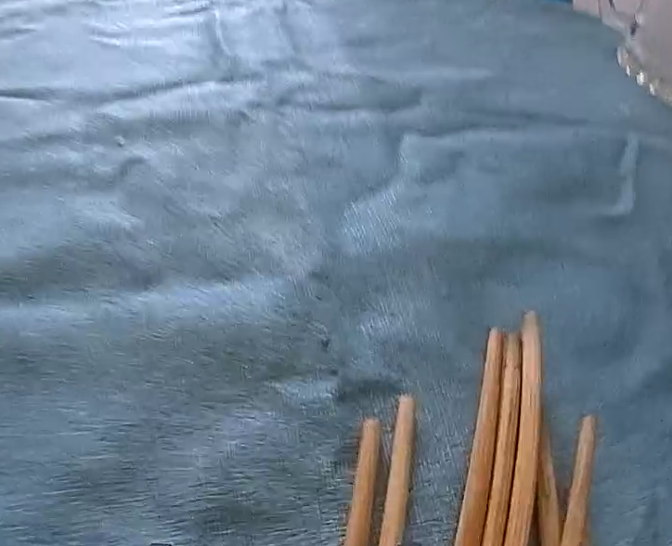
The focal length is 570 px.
1. Next, the distance between the blue towel seen at (x=71, y=238) and the point at (x=272, y=381). Roughly is fine.
About 9 cm.
2. The point at (x=218, y=195) from the point at (x=148, y=199), distance? Roughly is fine.
About 3 cm.
3. Give me the depth of the point at (x=186, y=125). Roughly is fine.
About 24 cm.
